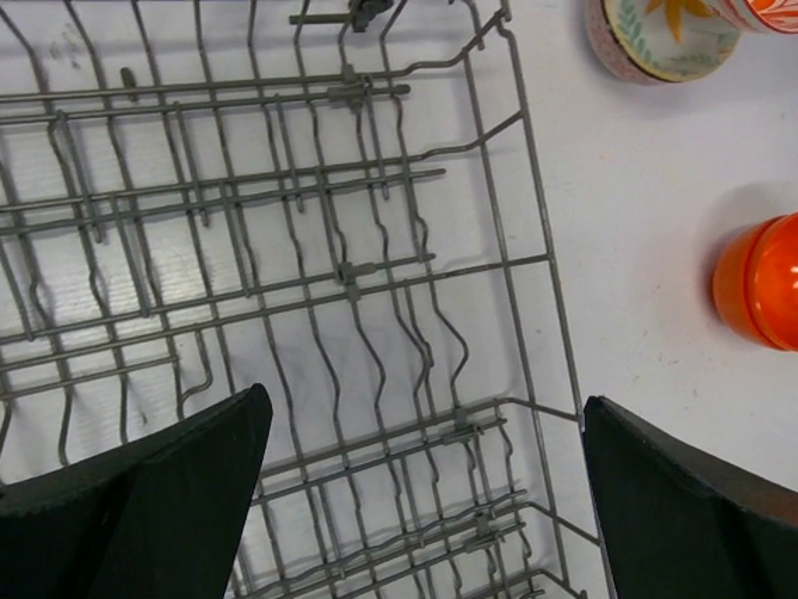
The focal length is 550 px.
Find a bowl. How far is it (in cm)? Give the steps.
Location: (647, 41)
Edges: (591, 42), (736, 42)
Span in the image = 736 - 591 = 145 px
Physical span ≈ 10.5 cm
Depth = focal length * physical span / span in the image = 550 * 10.5 / 145 = 39.8 cm
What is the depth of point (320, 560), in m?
0.370
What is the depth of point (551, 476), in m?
0.436
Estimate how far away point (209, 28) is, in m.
0.333
